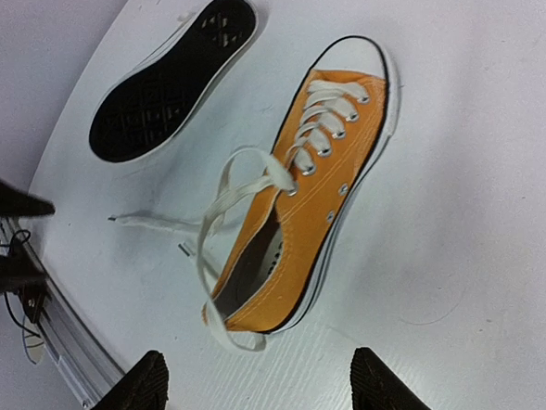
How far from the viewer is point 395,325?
0.203 m

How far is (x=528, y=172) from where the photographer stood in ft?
0.602

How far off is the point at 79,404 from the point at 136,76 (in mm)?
410

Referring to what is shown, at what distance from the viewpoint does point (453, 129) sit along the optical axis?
217 mm

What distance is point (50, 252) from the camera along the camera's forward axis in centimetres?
42.8

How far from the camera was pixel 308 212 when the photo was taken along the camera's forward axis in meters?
0.192

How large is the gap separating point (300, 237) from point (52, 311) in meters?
0.407

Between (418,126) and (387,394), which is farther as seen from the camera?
(418,126)

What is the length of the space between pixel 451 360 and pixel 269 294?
13.7 cm

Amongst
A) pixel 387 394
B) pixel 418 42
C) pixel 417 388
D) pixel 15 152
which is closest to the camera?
pixel 387 394

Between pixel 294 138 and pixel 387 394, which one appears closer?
pixel 387 394

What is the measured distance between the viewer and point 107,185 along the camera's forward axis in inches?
15.32

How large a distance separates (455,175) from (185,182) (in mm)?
252

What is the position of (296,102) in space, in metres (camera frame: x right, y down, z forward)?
(0.019, -0.082, 0.249)

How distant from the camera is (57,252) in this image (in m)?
0.415

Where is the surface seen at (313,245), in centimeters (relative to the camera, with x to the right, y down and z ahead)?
(2.6, 2.5, 20.0)

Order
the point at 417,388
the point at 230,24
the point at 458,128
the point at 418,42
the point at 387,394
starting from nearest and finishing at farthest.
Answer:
the point at 387,394
the point at 417,388
the point at 458,128
the point at 418,42
the point at 230,24

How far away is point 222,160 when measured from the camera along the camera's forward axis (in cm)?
30.7

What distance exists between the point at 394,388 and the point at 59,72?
0.731 metres

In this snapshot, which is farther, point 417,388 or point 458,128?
point 458,128

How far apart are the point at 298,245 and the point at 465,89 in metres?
0.188

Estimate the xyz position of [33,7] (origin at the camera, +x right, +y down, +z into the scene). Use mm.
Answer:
(-467, -391, 421)

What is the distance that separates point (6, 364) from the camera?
428 millimetres
